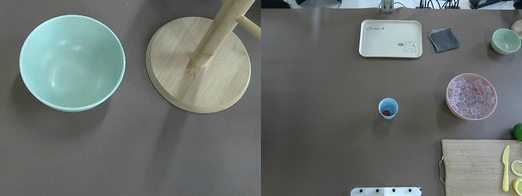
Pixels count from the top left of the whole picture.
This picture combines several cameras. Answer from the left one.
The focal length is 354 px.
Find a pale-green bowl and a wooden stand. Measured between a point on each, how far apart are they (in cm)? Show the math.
Pale-green bowl: at (71, 64), depth ≈ 49.6 cm
Wooden stand: at (199, 65), depth ≈ 49.4 cm
Difference in the image plane ≈ 17.8 cm
Depth difference = 49.6 - 49.4 = 0.2 cm
Distance = √(difference in the image plane² + depth difference²) = √(17.8² + 0.2²) = 17.8 cm
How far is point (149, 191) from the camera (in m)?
0.444
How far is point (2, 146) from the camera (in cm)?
45.9
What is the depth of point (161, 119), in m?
0.482
